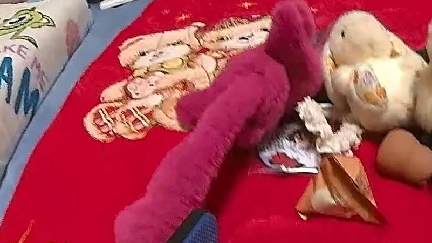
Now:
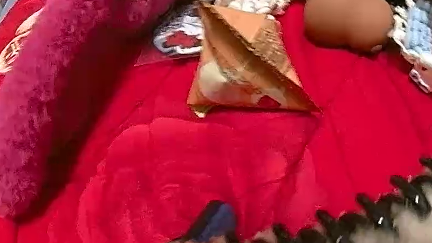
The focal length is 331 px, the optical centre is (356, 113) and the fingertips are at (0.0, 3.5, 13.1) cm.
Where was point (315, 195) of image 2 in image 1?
out of view
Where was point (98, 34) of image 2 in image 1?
[231, 153]
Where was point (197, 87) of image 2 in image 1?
[308, 201]
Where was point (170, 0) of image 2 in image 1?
[273, 126]
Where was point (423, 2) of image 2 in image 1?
out of view
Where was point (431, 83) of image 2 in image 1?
out of view
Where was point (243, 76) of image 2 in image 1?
[346, 201]
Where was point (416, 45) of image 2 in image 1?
out of view
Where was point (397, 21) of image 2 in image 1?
out of view
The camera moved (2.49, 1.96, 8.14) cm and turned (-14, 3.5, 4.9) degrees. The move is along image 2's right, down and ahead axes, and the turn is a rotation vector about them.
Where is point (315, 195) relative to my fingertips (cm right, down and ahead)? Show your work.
In image 1: out of view, so can't triangulate
Estimated depth: about 10.9 cm
Right of the camera = (x - centre x) * depth / focal length = (315 - 356) * 10.9 / 331 = -1.4 cm
Down from the camera = (y - centre y) * depth / focal length = (195 - 113) * 10.9 / 331 = 2.7 cm
Offset = (right, down, depth) - fingertips = (-1.4, 2.7, 10.9) - (0.0, 3.5, 13.1) = (-1.4, -0.8, -2.2) cm
If I closed now, would that point be between the fingertips? maybe
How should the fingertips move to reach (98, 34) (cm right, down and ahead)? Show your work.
In image 1: (231, 153)
Lens distortion: too large to triangulate
Estimated depth: about 11.1 cm
Right of the camera: about -11.5 cm
Down from the camera: about -3.5 cm
Offset = (right, down, depth) - fingertips = (-11.5, -3.5, 11.1) - (0.0, 3.5, 13.1) = (-11.5, -7.0, -2.0) cm
If I closed now, would that point be between the fingertips? no
